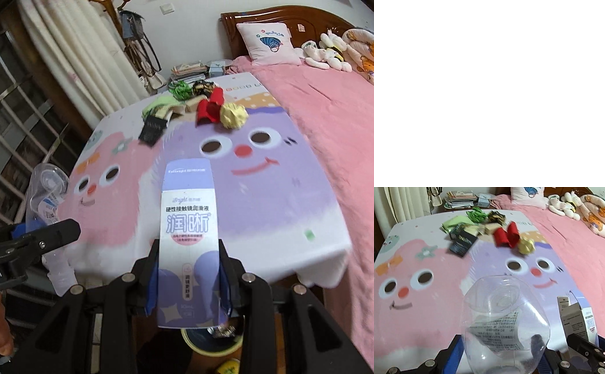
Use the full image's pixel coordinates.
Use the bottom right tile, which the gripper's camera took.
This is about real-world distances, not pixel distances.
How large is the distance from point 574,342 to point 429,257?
402 millimetres

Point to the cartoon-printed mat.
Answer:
(413, 295)

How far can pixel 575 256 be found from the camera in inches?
27.61

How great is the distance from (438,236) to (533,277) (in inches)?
13.80

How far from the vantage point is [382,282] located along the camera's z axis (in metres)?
0.307

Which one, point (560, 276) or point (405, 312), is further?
point (560, 276)

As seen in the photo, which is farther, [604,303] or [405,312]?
[604,303]

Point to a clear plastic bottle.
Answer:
(503, 328)

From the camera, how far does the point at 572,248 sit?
0.752 m

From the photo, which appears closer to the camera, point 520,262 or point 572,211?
point 520,262

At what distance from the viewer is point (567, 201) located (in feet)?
3.981

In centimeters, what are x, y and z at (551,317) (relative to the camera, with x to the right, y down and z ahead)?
(14.8, 8.3, 28.8)

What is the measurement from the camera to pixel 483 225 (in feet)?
1.665

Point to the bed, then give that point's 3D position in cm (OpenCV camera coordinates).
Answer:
(594, 261), at (72.5, -17.0, 73.3)

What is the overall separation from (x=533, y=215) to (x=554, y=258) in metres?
0.698

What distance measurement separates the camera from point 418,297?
0.947 ft

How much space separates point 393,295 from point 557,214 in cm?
145.8

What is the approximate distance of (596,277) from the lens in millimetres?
627

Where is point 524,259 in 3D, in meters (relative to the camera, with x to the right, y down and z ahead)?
(0.107, -0.067, 0.400)

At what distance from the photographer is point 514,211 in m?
0.639
